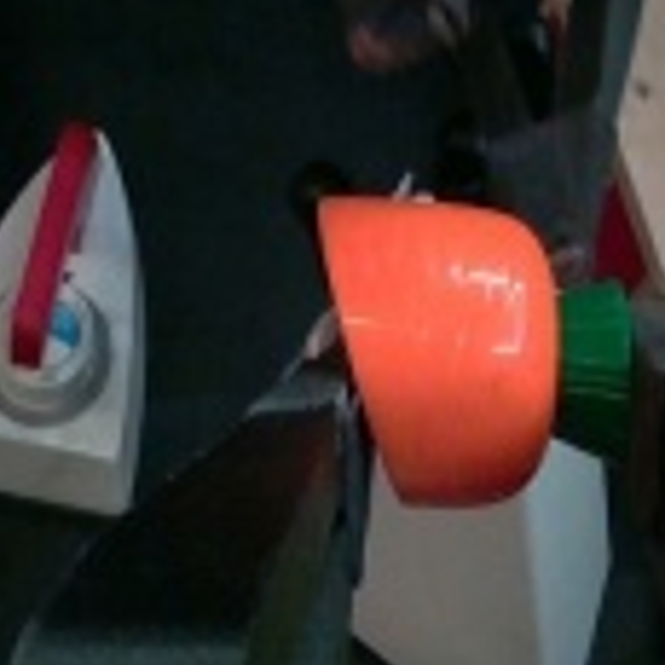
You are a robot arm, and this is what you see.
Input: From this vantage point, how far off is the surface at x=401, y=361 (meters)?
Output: It's 0.113 m away.
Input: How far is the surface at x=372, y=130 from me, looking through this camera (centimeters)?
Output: Roughly 46.4 cm.
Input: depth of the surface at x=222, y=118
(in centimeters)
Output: About 43.6 cm from the camera.
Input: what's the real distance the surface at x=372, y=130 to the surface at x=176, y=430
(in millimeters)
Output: Looks like 172 mm.
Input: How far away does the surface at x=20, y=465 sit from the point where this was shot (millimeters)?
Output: About 317 mm from the camera.
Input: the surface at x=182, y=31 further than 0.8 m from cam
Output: no
